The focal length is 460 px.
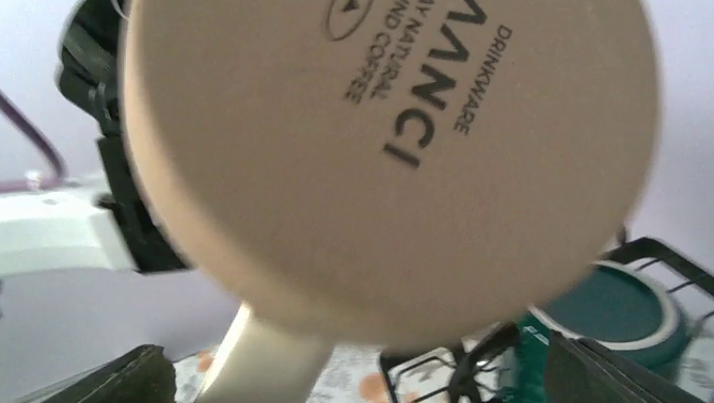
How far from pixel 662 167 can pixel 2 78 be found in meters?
0.790

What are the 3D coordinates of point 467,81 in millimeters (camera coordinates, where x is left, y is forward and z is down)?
(-19, 78, -21)

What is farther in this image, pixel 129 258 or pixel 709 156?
pixel 709 156

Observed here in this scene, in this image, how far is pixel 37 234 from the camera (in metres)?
0.285

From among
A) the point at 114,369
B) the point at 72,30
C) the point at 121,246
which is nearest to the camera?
the point at 114,369

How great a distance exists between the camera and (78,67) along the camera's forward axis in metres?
0.236

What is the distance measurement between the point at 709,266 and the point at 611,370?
19.69 inches

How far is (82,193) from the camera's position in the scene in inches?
11.26

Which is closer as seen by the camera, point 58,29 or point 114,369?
point 114,369

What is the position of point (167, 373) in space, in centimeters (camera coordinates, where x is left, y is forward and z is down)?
(4.0, 9.5, 3.6)

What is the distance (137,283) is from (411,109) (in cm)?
79.8

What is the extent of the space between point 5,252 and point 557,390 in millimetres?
333

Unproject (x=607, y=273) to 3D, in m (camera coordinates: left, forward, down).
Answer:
(-0.136, 0.246, 0.039)

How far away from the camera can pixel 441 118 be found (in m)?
0.077

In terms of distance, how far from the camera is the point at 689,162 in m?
0.434

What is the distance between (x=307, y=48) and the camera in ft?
0.245

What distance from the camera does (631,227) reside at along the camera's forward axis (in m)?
0.567

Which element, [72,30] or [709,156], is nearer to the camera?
[72,30]

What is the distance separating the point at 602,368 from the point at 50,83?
2.314ft

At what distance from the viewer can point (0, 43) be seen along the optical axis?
567 mm

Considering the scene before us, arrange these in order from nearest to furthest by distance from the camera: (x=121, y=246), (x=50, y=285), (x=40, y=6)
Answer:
(x=121, y=246) < (x=40, y=6) < (x=50, y=285)

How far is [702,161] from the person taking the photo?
41.8 cm

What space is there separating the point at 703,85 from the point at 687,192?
0.116m
